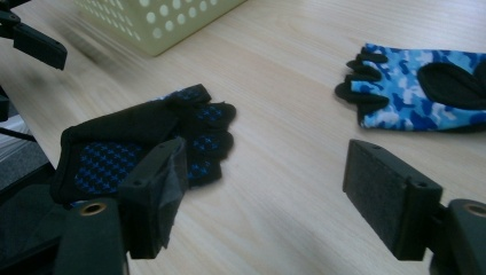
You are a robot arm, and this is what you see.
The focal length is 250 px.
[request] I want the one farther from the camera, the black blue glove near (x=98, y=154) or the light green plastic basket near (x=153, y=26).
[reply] the light green plastic basket
